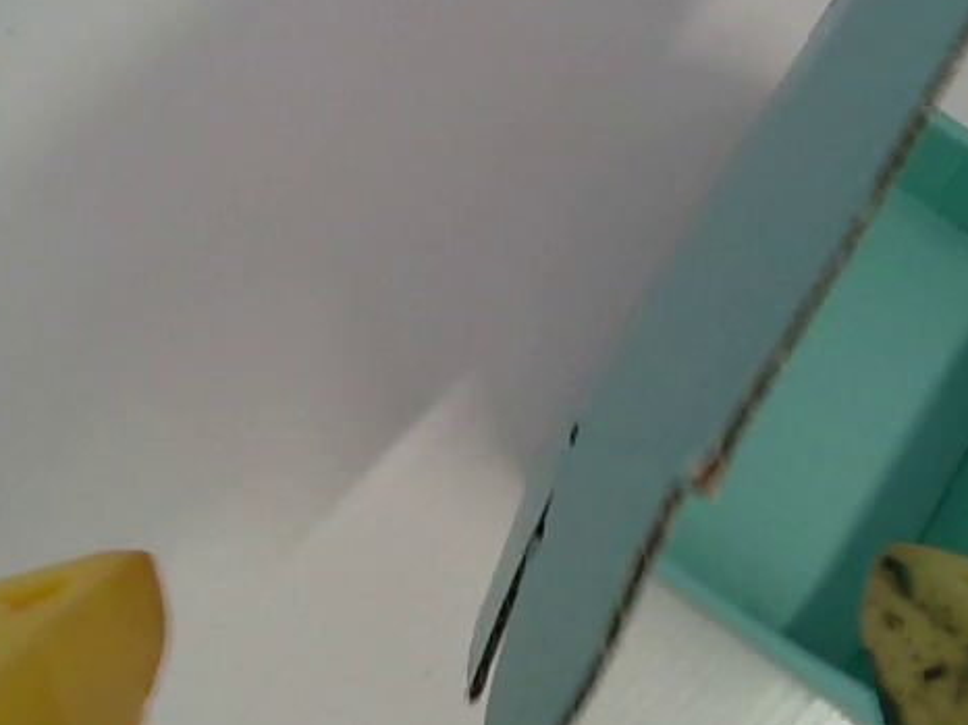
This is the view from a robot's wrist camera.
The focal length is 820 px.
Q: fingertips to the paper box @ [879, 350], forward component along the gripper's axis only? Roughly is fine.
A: Roughly 15 cm.
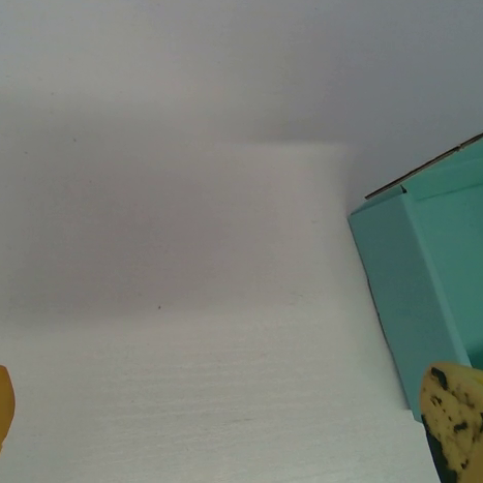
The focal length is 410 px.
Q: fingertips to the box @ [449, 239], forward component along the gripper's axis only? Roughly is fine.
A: Roughly 12 cm.
